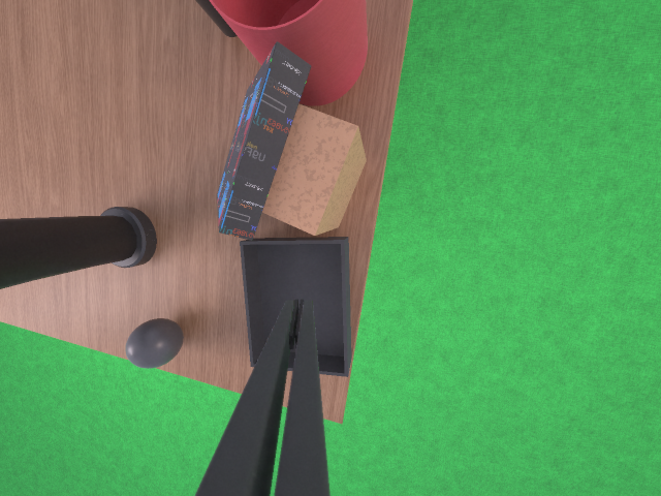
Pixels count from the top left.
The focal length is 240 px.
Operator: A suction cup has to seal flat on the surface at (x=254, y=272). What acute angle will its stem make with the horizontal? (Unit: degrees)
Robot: 2°
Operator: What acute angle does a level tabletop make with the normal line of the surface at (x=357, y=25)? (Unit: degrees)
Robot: 1°
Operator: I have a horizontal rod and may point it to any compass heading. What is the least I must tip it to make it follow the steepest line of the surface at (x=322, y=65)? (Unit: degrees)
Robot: 89°
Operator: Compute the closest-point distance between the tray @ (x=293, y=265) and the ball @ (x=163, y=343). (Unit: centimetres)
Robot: 11.6 cm
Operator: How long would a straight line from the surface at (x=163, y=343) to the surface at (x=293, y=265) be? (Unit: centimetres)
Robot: 20.6 cm
